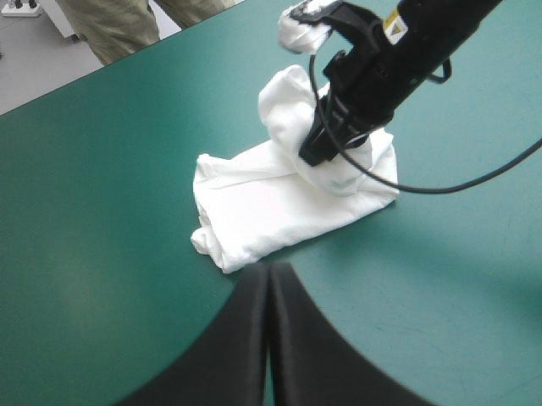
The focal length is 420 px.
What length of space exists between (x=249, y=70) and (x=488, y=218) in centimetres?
37.6

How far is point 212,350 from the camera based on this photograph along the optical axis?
0.074 metres

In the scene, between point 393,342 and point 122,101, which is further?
point 122,101

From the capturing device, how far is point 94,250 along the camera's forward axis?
0.519 m

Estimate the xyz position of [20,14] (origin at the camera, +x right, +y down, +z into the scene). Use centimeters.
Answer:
(-119.8, -81.6, 205.4)

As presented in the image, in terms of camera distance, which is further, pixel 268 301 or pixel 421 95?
pixel 421 95

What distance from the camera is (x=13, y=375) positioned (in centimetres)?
46.1

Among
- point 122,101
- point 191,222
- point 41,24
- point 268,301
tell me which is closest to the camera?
point 268,301

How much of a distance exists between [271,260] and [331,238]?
0.241ft

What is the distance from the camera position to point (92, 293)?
49.2 centimetres

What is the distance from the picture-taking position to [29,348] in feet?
1.549

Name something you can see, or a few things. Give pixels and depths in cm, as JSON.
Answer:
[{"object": "T-shirt", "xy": [263, 212], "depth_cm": 49.8}]

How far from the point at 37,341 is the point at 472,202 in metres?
0.512

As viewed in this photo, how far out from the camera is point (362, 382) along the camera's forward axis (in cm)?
6.4

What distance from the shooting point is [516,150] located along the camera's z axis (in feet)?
1.633

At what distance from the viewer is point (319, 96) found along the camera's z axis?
434 mm

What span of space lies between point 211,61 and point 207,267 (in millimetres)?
330

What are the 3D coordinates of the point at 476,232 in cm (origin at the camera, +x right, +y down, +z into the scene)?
(22.6, 5.4, 45.8)
